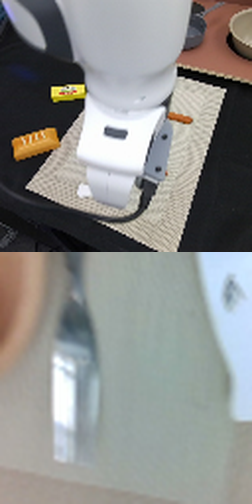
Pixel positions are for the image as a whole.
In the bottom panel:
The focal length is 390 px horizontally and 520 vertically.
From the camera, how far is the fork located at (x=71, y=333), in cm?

~23.5cm.

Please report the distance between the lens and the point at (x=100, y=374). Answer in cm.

~24.5cm.

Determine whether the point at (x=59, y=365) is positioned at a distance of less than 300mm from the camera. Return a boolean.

True

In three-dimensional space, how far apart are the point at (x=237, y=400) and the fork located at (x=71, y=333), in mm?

~108mm.

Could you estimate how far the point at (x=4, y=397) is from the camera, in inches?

~9.9in.

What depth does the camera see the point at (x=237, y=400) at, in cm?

~24.3cm.

